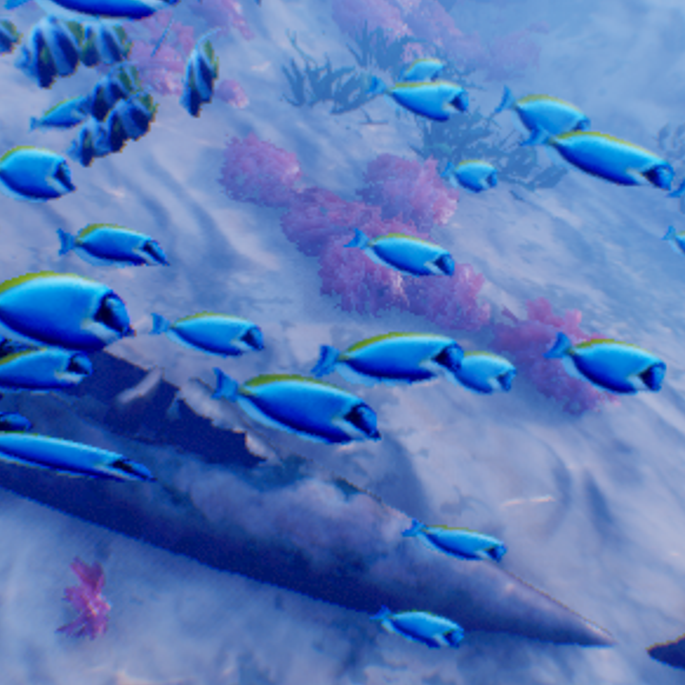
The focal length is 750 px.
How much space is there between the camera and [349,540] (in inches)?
236

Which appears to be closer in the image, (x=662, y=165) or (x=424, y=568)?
(x=662, y=165)

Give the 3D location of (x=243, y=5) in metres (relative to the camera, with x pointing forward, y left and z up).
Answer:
(12.00, 1.60, 5.59)

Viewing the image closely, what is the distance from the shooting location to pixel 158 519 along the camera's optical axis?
6.20 m

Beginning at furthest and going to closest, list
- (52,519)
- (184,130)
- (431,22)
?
(431,22)
(184,130)
(52,519)

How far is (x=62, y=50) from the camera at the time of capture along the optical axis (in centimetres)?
544

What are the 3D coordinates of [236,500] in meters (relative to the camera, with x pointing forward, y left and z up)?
(6.06, 0.77, -1.15)

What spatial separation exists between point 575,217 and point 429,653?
27.5 ft

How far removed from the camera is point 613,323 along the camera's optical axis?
9.89 m

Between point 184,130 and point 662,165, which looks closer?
point 662,165

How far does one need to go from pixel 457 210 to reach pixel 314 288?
11.1ft

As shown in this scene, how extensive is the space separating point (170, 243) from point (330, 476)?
155 inches

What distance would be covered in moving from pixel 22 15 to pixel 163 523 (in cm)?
783

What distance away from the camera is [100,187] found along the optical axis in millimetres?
9032

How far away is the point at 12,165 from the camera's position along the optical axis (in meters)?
4.06

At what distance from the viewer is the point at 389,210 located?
10.2 m

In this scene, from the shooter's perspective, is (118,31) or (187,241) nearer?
(118,31)

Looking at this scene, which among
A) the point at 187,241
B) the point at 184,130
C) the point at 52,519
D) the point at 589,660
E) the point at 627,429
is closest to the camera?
the point at 589,660

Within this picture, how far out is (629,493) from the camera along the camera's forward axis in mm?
7150

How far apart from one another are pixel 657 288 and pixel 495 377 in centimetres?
644

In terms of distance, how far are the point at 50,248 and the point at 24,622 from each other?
3937 millimetres

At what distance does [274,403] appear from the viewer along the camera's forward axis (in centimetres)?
325

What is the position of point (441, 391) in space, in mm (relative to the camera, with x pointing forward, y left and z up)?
(8022, -1080, -475)
